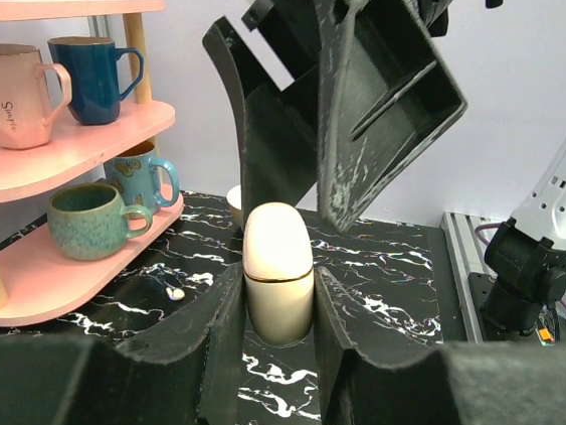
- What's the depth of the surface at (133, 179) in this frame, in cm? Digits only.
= 63.3
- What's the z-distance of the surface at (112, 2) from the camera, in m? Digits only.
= 0.478
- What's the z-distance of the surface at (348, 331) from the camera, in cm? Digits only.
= 8.4
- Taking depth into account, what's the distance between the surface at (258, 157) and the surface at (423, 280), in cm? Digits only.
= 49.3
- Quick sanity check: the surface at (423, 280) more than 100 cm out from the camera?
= no
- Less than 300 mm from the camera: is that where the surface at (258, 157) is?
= yes
